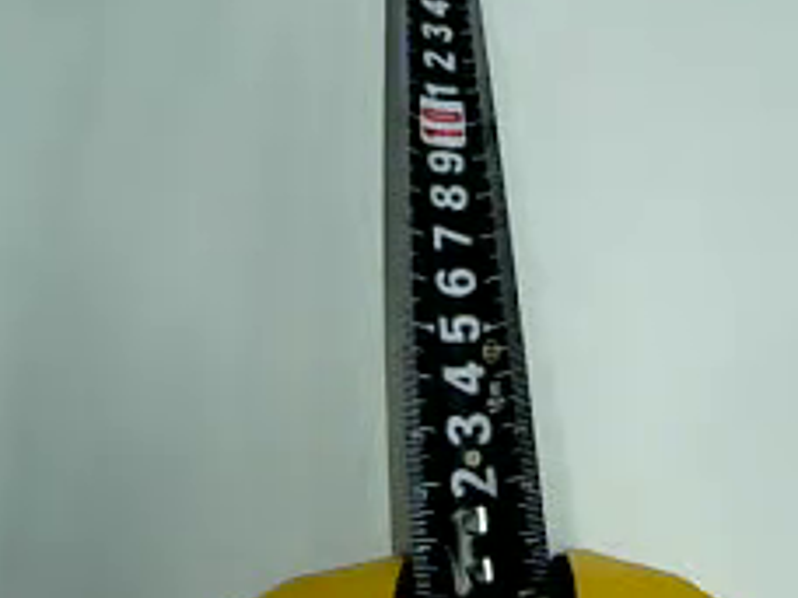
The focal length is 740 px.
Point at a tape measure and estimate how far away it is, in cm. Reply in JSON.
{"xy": [481, 554], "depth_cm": 11.8}
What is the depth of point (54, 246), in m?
0.162
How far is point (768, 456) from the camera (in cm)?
14.1
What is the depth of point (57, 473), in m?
0.133
